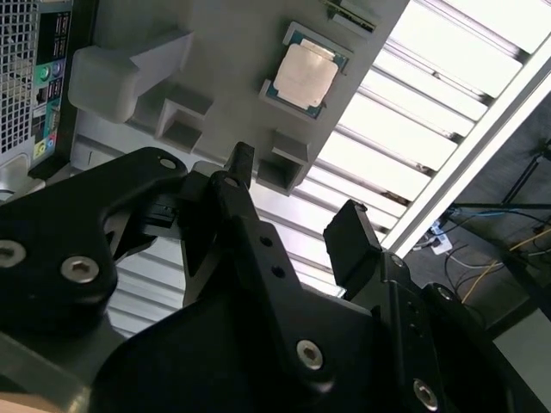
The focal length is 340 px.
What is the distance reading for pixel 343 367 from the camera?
70mm

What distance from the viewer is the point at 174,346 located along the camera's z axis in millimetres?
61

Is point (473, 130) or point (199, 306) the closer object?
point (199, 306)

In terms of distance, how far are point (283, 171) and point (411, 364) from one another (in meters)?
0.266

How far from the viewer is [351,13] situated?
0.796 feet

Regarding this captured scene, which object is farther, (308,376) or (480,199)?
(480,199)

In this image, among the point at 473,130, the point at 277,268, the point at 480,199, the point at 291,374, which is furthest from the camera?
the point at 480,199

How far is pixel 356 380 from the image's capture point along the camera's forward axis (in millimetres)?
69

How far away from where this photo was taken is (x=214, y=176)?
112 mm

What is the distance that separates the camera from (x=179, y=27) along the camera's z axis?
271 mm

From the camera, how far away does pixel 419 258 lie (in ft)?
4.740

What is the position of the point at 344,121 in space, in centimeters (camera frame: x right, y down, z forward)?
(6.5, -7.6, 31.3)

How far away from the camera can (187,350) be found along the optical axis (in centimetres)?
6.1

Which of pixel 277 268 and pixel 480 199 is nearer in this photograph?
pixel 277 268

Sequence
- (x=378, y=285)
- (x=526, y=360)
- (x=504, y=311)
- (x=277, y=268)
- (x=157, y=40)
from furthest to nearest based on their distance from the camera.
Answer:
(x=504, y=311)
(x=526, y=360)
(x=157, y=40)
(x=378, y=285)
(x=277, y=268)

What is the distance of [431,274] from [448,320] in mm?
1560

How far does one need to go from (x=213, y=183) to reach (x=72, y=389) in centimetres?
6.9

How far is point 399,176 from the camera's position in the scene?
0.341m

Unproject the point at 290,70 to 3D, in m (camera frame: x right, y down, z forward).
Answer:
(0.013, -0.108, 0.271)

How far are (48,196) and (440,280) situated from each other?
5.503ft

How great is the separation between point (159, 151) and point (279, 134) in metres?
0.214

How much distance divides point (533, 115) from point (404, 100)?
1.108 metres

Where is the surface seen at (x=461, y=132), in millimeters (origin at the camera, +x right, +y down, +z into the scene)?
(174, -67, 315)
